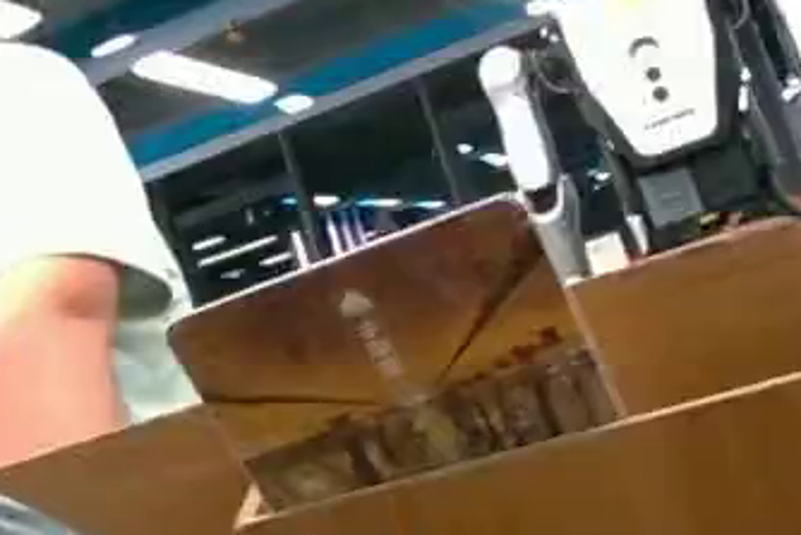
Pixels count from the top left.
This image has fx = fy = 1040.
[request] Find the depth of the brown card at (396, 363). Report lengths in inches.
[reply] 5.4
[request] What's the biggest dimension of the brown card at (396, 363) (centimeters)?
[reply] 5.1
